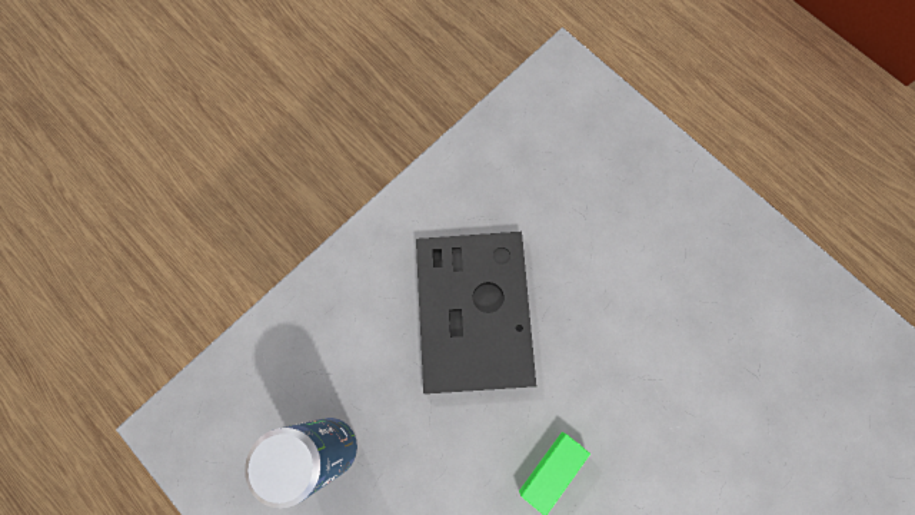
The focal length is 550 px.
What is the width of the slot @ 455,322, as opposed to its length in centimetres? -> 1.2 cm
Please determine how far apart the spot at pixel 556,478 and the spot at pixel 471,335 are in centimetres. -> 14.4 cm
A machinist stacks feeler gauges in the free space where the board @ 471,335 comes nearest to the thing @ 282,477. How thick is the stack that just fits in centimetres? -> 7.4 cm
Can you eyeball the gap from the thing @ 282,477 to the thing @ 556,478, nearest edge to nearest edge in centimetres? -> 15.1 cm
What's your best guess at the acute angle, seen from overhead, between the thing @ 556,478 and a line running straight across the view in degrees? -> 51°
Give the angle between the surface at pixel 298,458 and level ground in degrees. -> 0°
